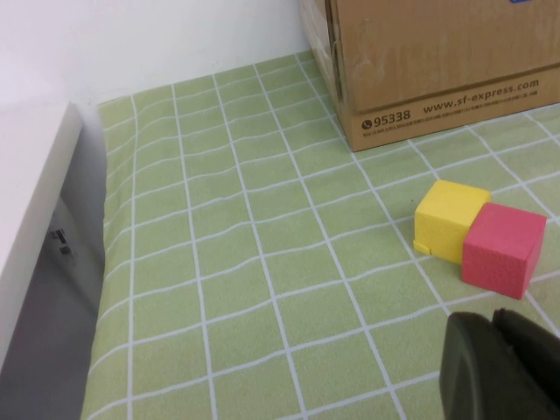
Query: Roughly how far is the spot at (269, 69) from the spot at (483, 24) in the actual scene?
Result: 271 mm
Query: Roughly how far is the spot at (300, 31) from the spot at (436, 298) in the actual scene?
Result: 388 mm
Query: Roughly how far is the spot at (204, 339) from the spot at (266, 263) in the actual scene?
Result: 71 mm
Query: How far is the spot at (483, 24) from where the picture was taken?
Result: 387 mm
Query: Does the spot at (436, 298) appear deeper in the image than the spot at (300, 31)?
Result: no
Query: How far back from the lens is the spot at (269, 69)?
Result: 605 mm
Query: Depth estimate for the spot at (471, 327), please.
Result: 101 mm
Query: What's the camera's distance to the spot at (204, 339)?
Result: 335 mm
